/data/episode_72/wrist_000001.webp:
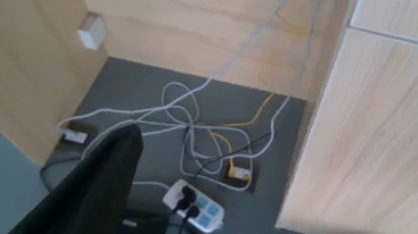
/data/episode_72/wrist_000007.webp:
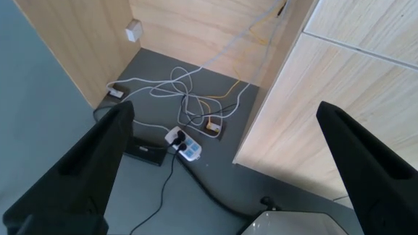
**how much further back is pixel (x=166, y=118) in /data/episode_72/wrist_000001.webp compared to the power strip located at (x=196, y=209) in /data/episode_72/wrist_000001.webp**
16.3 cm.

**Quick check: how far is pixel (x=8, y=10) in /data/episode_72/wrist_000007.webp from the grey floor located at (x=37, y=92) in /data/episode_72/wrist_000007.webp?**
59.5 cm.

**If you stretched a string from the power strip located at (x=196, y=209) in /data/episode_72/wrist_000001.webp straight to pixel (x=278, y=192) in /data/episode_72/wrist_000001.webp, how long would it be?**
23.3 cm.

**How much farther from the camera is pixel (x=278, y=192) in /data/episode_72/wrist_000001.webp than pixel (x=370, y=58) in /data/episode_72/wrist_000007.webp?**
63.5 cm.

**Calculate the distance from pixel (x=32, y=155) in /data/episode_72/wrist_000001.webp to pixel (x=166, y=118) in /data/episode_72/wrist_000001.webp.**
36.5 cm.

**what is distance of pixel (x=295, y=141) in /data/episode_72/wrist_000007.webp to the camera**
71.0 cm.

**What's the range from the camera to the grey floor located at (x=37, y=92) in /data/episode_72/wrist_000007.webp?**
111.8 cm.

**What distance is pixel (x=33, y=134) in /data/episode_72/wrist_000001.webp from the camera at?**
106.8 cm.

